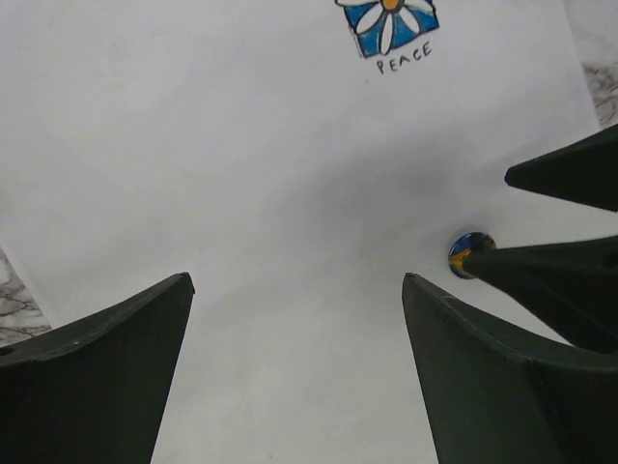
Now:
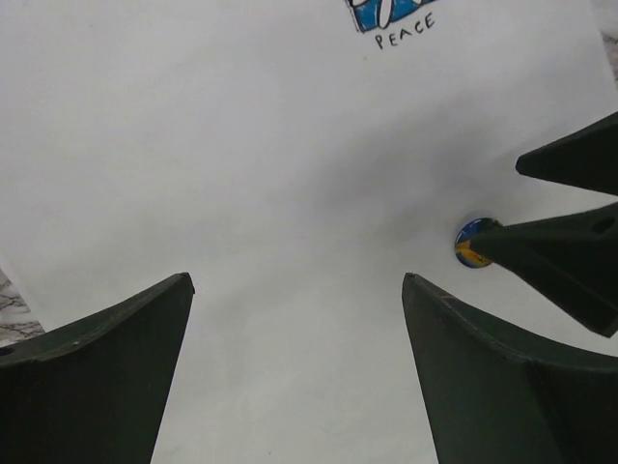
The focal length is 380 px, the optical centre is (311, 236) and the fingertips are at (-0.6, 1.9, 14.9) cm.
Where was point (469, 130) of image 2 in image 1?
[460, 150]
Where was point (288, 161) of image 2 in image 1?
[290, 175]
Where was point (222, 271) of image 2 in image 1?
[224, 275]
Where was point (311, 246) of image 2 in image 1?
[310, 255]
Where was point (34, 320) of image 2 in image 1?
[46, 324]
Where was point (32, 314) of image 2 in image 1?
[44, 318]
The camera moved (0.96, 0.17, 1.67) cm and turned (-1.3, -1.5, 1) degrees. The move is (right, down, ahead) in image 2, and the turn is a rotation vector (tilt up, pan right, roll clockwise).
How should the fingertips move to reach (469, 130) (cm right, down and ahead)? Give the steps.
Same point in image 1: (460, 150)
Lens distortion: small
With the camera's turn undone = (460, 150) rotated by (1.3, 1.5, -1) degrees = (471, 137)
Disparity in y = 137 − 130 = 7 px, too small to triangulate
Depth ≈ 30.1 cm
Right of the camera ≈ 12.7 cm
Down from the camera ≈ -8.5 cm
From the fingertips = (right, down, depth) − fingertips = (12.7, -8.5, 30.1) − (-0.6, 1.9, 14.9) = (13.3, -10.4, 15.2) cm
Between the fingers? no
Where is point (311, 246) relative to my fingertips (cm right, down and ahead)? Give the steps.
Same point in image 1: (310, 255)
Lens distortion: small
With the camera's turn undone = (310, 255) rotated by (1.3, 1.5, -1) degrees = (320, 246)
Disparity in x = 320 − 311 = 9 px, too small to triangulate
Depth ≈ 29.3 cm
Right of the camera = (x − centre x) × depth ÷ focal length = (311 − 311) × 29.3 ÷ 380 = 0.0 cm
Down from the camera = (y − centre y) × depth ÷ focal length = (246 − 236) × 29.3 ÷ 380 = 0.8 cm
From the fingertips = (right, down, depth) − fingertips = (0.0, 0.8, 29.3) − (-0.6, 1.9, 14.9) = (0.6, -1.1, 14.4) cm
Between the fingers? no
